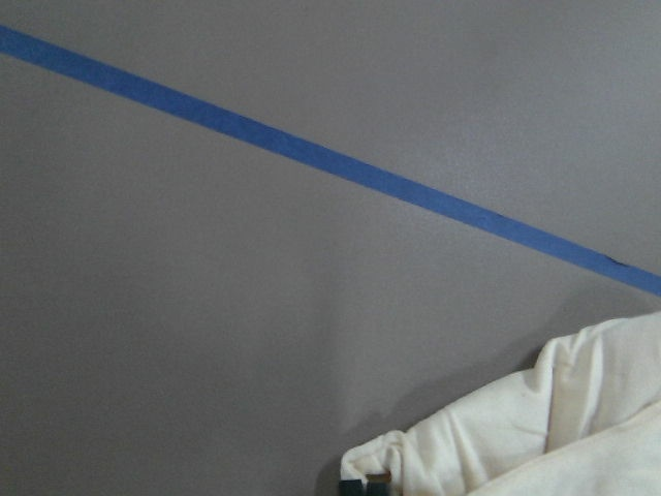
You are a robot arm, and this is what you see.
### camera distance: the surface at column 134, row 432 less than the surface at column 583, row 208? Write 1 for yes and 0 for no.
1

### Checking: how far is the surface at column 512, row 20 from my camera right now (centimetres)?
24.1 cm

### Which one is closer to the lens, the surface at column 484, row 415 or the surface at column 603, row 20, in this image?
the surface at column 484, row 415

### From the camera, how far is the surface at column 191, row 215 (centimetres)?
17.1 cm

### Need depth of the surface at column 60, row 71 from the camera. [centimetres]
17.0 cm

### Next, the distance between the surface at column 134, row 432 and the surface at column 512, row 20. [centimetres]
24.8 cm

